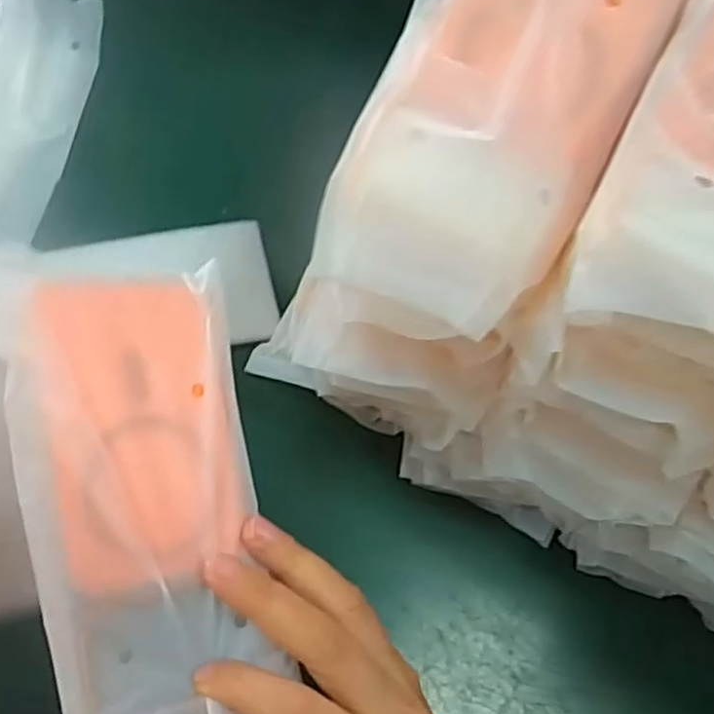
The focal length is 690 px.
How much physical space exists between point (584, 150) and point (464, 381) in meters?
0.097

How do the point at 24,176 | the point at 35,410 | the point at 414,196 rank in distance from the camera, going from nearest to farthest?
the point at 35,410 → the point at 414,196 → the point at 24,176

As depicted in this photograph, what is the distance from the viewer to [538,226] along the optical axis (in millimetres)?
255

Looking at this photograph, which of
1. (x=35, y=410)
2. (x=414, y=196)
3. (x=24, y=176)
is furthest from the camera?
(x=24, y=176)

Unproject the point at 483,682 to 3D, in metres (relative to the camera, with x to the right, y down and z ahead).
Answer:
(0.060, 0.163, 0.342)

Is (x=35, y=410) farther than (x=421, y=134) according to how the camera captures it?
No

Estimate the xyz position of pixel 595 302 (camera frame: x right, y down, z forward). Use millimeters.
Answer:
(68, -14, 226)

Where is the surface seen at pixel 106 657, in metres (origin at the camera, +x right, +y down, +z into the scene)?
(-0.086, 0.104, 0.216)

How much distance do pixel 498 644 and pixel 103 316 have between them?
252 millimetres

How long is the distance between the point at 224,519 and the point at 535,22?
0.213 m

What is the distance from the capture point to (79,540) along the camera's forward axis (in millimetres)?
219

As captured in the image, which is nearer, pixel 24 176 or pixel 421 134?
pixel 421 134

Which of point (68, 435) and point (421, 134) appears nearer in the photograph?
point (68, 435)

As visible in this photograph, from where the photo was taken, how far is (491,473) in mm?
314

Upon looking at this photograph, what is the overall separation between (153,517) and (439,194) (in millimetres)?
150

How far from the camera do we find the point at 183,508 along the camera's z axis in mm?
242

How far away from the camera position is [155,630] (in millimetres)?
226

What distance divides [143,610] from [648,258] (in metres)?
0.196

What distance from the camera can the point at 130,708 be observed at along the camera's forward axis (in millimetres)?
217

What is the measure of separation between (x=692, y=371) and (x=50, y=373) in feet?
0.718

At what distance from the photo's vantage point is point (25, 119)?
0.406m

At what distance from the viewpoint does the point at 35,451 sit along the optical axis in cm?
21.9

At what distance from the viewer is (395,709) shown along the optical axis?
0.778 feet
